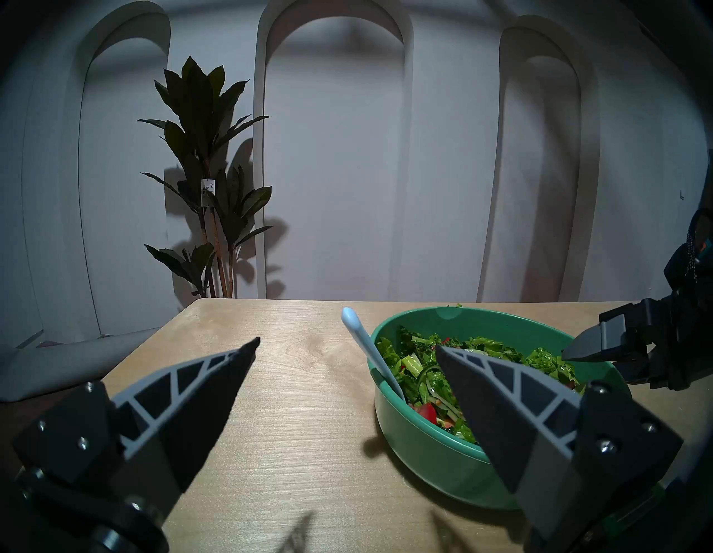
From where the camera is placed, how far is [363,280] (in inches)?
67.77

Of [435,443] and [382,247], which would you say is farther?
[382,247]

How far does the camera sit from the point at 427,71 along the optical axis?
1270mm

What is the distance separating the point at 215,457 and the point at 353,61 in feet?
5.96

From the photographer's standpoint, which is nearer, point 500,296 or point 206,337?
point 206,337

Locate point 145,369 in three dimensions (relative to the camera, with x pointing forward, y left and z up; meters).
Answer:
(0.306, 0.256, -0.119)

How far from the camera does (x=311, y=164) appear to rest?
153.9 cm

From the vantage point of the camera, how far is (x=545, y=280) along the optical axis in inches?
72.03

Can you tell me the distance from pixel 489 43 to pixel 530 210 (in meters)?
1.05

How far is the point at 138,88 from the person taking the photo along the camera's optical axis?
1320 millimetres

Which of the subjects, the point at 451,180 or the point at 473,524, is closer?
the point at 473,524

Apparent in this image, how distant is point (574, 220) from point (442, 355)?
89.19 inches

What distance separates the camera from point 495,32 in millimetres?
1219

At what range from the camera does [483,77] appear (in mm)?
1289

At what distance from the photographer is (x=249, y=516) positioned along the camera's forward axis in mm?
162

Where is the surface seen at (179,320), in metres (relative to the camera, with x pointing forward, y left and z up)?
(0.441, 0.292, -0.079)

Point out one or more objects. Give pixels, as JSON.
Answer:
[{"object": "handle", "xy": [367, 344]}]

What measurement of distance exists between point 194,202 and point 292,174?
0.58 metres
